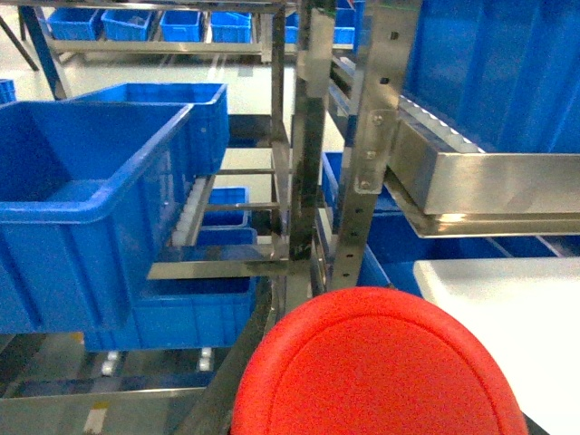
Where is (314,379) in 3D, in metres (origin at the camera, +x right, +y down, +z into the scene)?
(0.003, 0.031, 0.072)

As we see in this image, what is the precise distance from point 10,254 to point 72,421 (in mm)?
900

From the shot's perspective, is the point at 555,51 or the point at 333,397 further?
the point at 555,51

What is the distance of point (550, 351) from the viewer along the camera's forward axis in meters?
0.407

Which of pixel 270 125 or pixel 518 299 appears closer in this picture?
pixel 518 299

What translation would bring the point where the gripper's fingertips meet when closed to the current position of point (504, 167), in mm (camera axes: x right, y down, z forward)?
(206, -83, 282)

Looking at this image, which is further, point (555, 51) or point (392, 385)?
point (555, 51)

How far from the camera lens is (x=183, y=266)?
0.577 metres

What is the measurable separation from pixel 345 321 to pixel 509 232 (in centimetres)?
43.3

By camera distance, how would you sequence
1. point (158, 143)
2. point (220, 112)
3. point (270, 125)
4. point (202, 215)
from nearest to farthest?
point (158, 143) → point (202, 215) → point (220, 112) → point (270, 125)

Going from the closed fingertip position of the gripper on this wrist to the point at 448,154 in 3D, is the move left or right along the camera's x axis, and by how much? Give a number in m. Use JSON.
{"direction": "right", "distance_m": 0.143}

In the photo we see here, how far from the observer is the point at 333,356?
7.4cm

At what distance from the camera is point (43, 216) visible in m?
0.329

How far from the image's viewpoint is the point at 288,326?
0.079 meters

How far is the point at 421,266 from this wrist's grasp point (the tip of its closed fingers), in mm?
429

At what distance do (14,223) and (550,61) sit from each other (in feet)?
1.710

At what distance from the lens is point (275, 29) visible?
3.307ft

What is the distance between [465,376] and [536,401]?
39.0cm

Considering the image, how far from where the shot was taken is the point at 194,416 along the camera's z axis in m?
0.062

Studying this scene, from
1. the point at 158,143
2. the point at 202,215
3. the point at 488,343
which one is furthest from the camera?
the point at 202,215

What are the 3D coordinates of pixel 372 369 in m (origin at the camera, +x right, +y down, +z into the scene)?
(0.015, 0.029, 0.073)

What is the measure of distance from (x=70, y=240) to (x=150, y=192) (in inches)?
6.65

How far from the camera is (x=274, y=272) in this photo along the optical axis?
0.614 meters

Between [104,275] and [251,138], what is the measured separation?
89.9 cm

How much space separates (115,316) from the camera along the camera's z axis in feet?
1.376

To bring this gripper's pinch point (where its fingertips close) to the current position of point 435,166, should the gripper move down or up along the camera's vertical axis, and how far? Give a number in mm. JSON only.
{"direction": "up", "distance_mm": 83}

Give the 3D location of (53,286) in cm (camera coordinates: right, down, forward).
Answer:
(-26.1, 6.6, 38.5)
